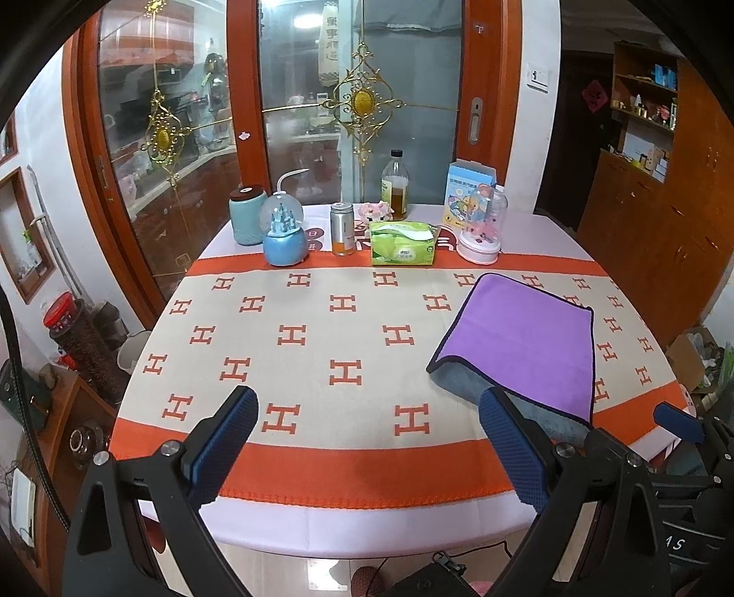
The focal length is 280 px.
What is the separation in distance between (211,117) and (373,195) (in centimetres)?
63.2

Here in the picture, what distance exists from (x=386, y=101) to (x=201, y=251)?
3.007 feet

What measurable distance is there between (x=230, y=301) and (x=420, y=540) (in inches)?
20.37

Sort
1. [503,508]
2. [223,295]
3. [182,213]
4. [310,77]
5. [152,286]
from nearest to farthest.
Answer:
1. [503,508]
2. [223,295]
3. [310,77]
4. [182,213]
5. [152,286]

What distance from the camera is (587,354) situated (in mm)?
411

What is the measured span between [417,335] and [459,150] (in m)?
0.676

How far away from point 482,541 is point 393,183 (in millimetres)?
772

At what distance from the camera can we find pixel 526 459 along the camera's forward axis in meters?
0.071

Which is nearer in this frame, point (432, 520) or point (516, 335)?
point (432, 520)

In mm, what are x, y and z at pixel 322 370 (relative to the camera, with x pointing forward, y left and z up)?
(410, 63, -88)

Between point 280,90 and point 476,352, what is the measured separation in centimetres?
86.2

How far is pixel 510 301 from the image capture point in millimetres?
516

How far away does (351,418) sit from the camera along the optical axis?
355mm

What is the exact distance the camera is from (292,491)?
10.98 inches

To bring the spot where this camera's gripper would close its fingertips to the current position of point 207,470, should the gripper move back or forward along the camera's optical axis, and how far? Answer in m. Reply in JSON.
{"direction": "back", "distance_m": 0.064}

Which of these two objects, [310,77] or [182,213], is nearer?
[310,77]

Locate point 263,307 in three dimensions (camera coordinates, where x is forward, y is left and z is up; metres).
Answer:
(0.508, 0.190, 0.007)

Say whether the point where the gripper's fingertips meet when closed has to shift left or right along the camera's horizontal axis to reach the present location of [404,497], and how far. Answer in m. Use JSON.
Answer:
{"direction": "right", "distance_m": 0.046}

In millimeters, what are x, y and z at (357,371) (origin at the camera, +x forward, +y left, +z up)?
(410, 12, -88)

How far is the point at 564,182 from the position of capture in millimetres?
2361

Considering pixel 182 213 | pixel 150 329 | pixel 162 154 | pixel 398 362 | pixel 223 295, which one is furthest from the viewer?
pixel 150 329

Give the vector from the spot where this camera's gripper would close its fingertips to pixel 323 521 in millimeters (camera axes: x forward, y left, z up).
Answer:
(124, 47, -204)

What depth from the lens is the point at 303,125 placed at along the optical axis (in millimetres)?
713

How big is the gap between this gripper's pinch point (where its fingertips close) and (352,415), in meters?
0.250

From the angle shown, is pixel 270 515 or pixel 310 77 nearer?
pixel 270 515

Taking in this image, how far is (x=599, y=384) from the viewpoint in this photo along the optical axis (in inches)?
14.43

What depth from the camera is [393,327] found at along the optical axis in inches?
18.66
